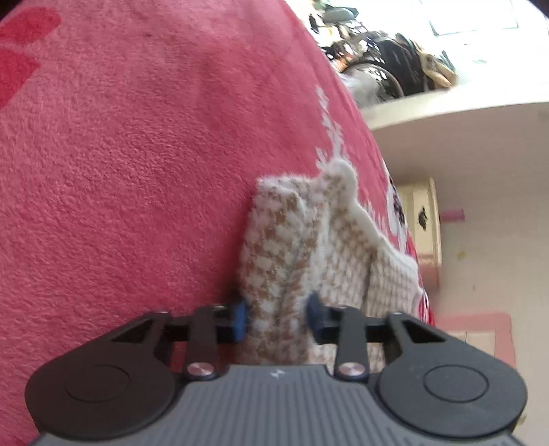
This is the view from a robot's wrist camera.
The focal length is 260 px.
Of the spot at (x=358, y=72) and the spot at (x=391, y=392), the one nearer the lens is the spot at (x=391, y=392).
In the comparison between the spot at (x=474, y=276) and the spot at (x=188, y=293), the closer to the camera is the spot at (x=188, y=293).
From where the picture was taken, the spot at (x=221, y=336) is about 4 in away.
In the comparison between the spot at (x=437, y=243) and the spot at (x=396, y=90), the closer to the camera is the spot at (x=437, y=243).
